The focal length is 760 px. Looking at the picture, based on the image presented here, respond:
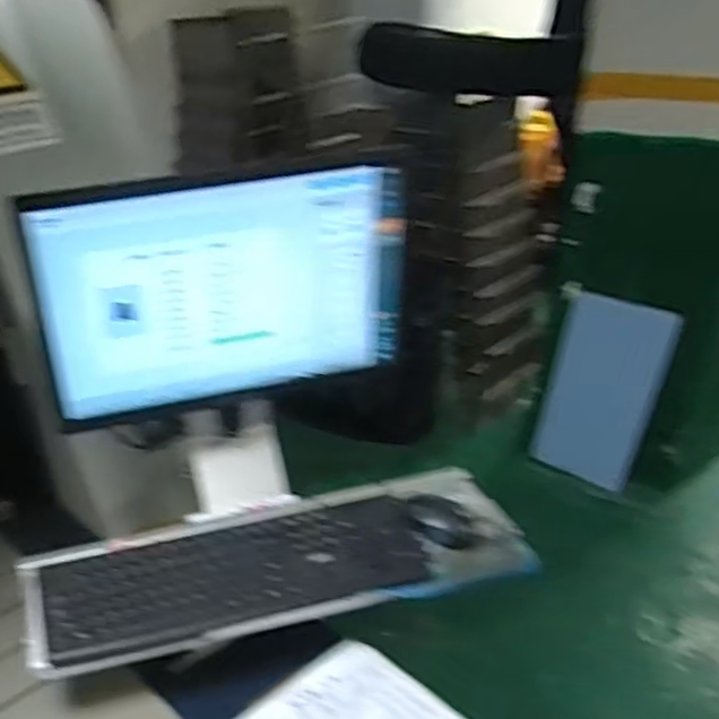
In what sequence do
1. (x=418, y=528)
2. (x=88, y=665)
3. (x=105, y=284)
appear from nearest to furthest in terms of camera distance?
(x=88, y=665) → (x=105, y=284) → (x=418, y=528)

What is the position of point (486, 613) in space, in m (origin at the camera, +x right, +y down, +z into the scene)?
(0.346, 0.715, 2.108)

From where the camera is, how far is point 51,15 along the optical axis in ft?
3.718

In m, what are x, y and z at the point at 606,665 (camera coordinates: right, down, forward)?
(0.602, 0.768, 1.901)

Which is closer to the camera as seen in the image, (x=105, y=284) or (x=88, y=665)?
(x=88, y=665)

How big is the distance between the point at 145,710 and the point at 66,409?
0.357 metres

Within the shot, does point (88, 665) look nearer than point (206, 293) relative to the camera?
Yes

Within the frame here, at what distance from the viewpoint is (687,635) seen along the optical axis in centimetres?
242.0

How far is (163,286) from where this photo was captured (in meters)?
0.846

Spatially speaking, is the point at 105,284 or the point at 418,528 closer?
the point at 105,284

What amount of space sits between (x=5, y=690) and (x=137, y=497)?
38.4 cm

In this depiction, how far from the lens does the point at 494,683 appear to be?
200.9 centimetres

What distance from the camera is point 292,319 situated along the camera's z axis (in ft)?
3.041

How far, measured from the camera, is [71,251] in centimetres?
78.8

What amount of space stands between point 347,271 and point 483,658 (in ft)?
4.894

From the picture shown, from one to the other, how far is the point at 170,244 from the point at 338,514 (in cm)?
38.5

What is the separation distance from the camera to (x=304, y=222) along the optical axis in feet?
2.905

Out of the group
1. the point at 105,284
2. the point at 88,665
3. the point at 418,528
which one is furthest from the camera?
the point at 418,528

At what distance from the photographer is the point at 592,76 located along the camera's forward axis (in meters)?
2.636

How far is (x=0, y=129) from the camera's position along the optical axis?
3.509 ft

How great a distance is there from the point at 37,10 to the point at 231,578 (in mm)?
850

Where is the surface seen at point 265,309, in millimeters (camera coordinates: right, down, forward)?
(-116, -53, 908)

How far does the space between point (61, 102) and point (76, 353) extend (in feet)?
1.629
